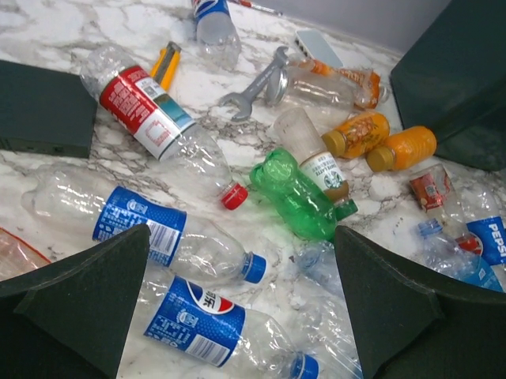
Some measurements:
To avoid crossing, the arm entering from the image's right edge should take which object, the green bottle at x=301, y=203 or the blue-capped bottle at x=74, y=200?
the green bottle
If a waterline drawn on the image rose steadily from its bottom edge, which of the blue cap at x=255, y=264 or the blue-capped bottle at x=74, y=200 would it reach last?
the blue-capped bottle
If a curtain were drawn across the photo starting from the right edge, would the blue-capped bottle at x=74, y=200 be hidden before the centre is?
no
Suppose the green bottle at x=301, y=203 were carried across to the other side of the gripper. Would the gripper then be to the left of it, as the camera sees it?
no
